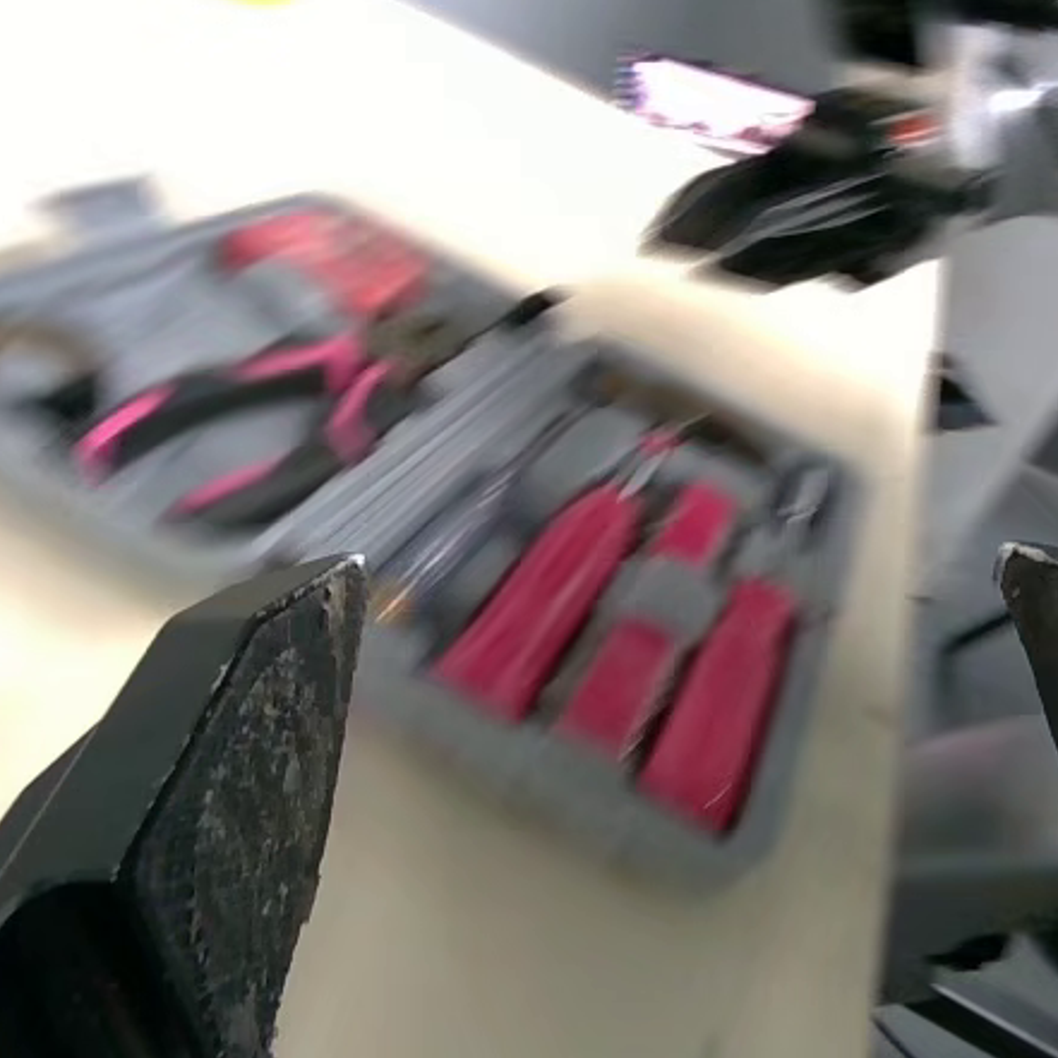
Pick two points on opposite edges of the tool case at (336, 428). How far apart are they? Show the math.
Actual size ≈ 23.2 cm
Edge pixels: (55, 254), (806, 718)
Size in the image = √((806 - 55)² + (718 - 254)²) = 883 px
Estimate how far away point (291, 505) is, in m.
0.215
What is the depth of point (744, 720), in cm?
21.0
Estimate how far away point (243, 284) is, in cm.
28.7
